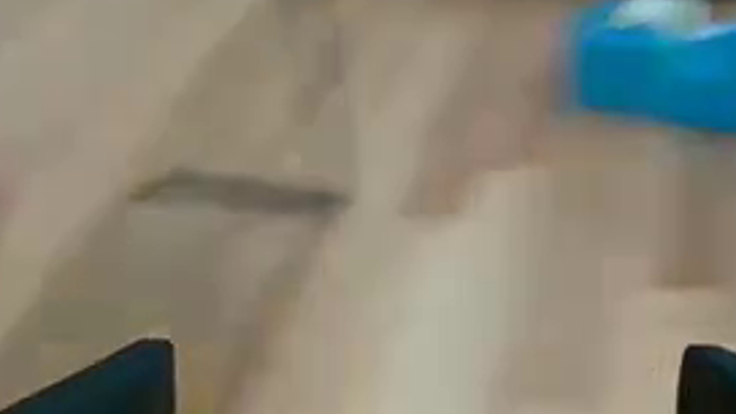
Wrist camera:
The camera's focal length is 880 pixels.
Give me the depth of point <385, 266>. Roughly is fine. ~18 inches
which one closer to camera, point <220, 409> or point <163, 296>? point <220, 409>
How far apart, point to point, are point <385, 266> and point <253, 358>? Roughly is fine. ~3 inches
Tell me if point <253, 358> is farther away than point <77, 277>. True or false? true
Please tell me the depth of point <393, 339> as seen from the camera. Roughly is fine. ~17 inches
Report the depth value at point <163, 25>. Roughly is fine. ~15 inches
